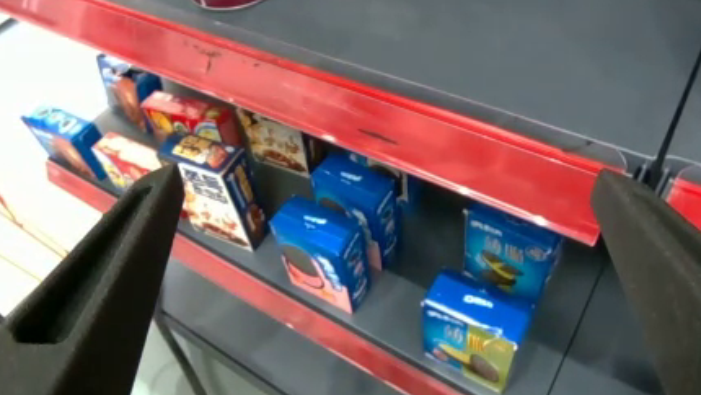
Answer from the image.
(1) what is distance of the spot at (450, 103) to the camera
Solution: 0.288 m
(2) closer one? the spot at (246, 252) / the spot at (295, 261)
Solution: the spot at (295, 261)
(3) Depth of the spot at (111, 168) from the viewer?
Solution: 0.804 m
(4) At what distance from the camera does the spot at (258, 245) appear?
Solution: 0.738 m
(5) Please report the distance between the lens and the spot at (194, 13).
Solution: 0.365 m
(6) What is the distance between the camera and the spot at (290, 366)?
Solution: 1.059 m
